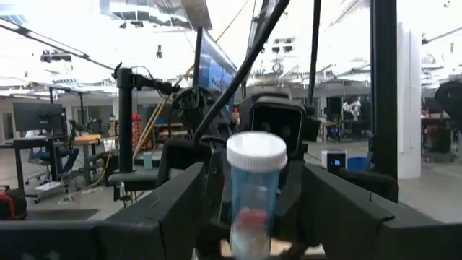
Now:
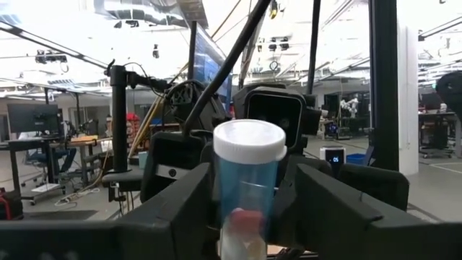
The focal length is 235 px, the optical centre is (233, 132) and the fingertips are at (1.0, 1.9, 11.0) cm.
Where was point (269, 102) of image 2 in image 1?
[272, 112]
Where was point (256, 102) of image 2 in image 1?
[260, 111]
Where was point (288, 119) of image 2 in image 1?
[289, 127]
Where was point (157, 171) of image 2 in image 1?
[169, 174]
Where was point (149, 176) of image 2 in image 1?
[163, 179]
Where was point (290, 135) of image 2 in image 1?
[291, 142]
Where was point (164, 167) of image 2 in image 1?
[178, 171]
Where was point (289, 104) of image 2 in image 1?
[291, 114]
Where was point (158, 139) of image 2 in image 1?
[171, 145]
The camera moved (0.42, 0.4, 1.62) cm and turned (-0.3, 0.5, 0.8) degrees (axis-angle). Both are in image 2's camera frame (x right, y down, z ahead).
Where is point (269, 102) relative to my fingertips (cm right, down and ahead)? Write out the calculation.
Same point in image 1: (272, 112)
Lens distortion: small
Corrected for the turn = (272, 112) rotated by (0.3, -0.5, -0.8) degrees = (270, 110)
Disparity in y = 110 − 102 = 8 px, too small to triangulate
Depth ≈ 18.7 cm
Right of the camera = (x − centre x) × depth ÷ focal length = (269 − 233) × 18.7 ÷ 235 = 2.9 cm
Down from the camera = (y − centre y) × depth ÷ focal length = (102 − 132) × 18.7 ÷ 235 = -2.4 cm
Offset = (right, down, depth) − fingertips = (2.9, -2.4, 18.7) − (1.0, 1.9, 11.0) = (1.9, -4.3, 7.7) cm
Is that point where the fingertips would close? no
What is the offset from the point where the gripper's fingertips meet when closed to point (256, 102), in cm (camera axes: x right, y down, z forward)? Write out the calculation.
Same point in image 1: (260, 111)
Lens distortion: small
Corrected for the turn = (260, 111) rotated by (0.3, -0.5, -0.8) degrees = (258, 109)
Disparity in y = 109 − 102 = 7 px, too small to triangulate
Depth ≈ 18.9 cm
Right of the camera = (x − centre x) × depth ÷ focal length = (256 − 233) × 18.9 ÷ 235 = 1.8 cm
Down from the camera = (y − centre y) × depth ÷ focal length = (102 − 132) × 18.9 ÷ 235 = -2.4 cm
Offset = (right, down, depth) − fingertips = (1.8, -2.4, 18.9) − (1.0, 1.9, 11.0) = (0.8, -4.3, 7.9) cm
Is that point where the fingertips would close? no
